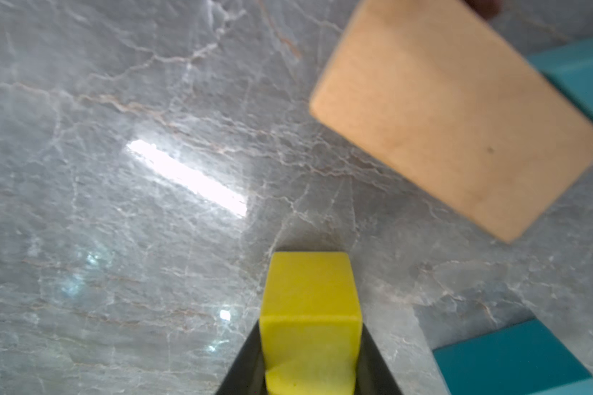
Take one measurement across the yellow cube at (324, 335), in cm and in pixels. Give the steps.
Actual size ≈ 2.9 cm
Endpoints: (261, 335), (360, 335)
Apparent size = 360 - 261 = 99 px
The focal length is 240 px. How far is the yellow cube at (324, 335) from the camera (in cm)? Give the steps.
Depth = focal length · actual size / apparent size = 240 · 2.9 / 99 = 7.0 cm
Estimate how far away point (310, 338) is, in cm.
7.0
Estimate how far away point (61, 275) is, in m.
0.099
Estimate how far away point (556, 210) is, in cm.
9.4
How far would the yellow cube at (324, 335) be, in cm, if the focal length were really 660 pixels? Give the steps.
Depth = focal length · actual size / apparent size = 660 · 2.9 / 99 = 19.3 cm
